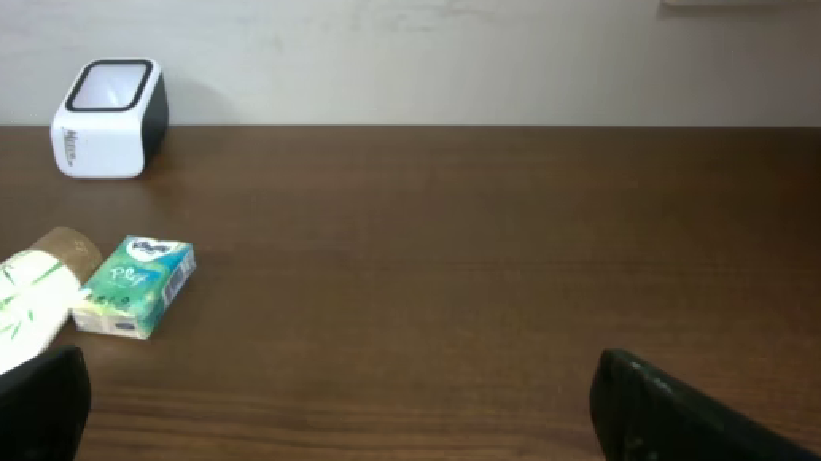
**Question:** If the image is split into two equal columns numbered 0 and 1 from the left, which holds the teal packet @ (128, 294), column 0 or column 1?
1. column 0
2. column 1
**Answer:** 1

**Question:** If this photo were printed on thin paper and viewed from the printed side, on which side would the white barcode scanner be: right or left?
1. left
2. right
**Answer:** 1

**Question:** Moving the teal packet @ (128, 294) and the white barcode scanner only sideways so that one eclipses the other as seen from the camera, which gets eclipsed, the white barcode scanner or the teal packet @ (128, 294)?
1. the white barcode scanner
2. the teal packet
**Answer:** 1

**Question:** Using a camera frame where z increases straight out from the lens, is the z value of the white barcode scanner smaller than that of the teal packet @ (128, 294)?
1. yes
2. no
**Answer:** 2

